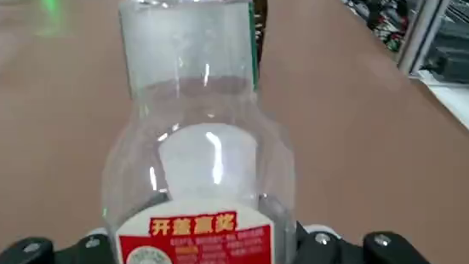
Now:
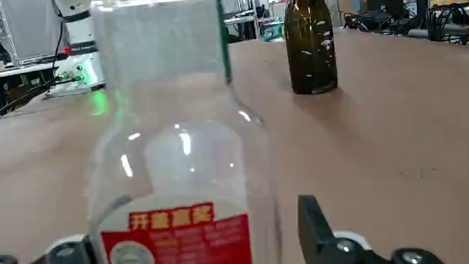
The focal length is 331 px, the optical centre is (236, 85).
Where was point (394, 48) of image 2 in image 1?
[332, 26]
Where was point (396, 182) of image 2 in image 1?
hidden
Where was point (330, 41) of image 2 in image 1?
[262, 31]
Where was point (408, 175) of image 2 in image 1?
hidden
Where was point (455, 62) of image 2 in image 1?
[362, 68]
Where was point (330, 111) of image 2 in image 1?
hidden
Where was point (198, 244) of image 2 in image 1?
moved
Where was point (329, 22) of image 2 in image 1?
[265, 14]
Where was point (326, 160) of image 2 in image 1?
hidden
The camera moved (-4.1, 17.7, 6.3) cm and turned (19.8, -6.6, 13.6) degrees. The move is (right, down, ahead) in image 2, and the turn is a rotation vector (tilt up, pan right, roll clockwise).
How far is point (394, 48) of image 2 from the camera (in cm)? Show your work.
Match in image 1: (332, 26)
Lens distortion: small
With the camera's turn undone = (332, 26) rotated by (-19.8, 6.6, -13.6) degrees = (370, 114)
Parallax in y = 114 − 48 = 66 px
Pixels from centre = 114 − 85 = 29 px
Depth = (focal length × move down − pixels from centre × move ahead) / parallax = (331 × 17.7 − 29 × 6.3) / 66 = (5858.7 − 182.7) / 66 = 5676 / 66 = 86.0 cm
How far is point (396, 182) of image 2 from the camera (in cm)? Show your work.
Match in image 1: hidden, so can't triangulate
Estimated depth ≈ 28.8 cm
